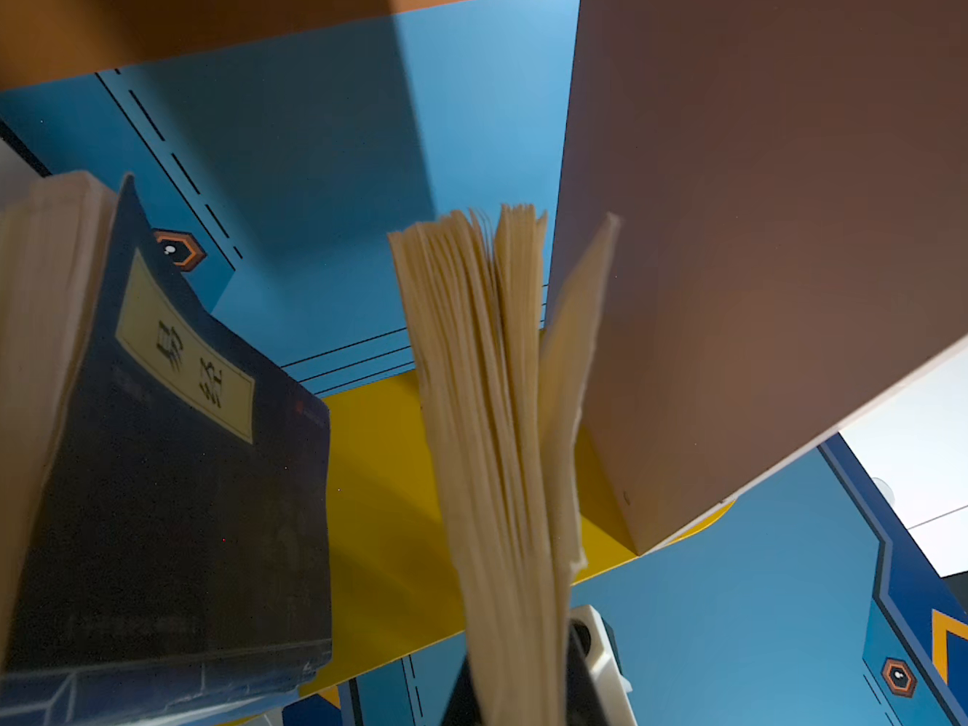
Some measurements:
Q: how far are the fingertips from the yellow label @ (156, 336)?
Answer: 0.146 m
